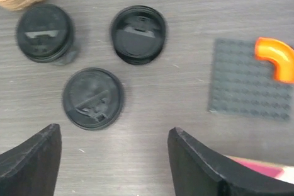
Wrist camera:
side offset from the gripper to the grey studded plate at pixel (249, 79)	Right 22.0 cm.
forward gap from the gripper tips along the tool axis to the grey studded plate at pixel (249, 79)	23.2 cm.
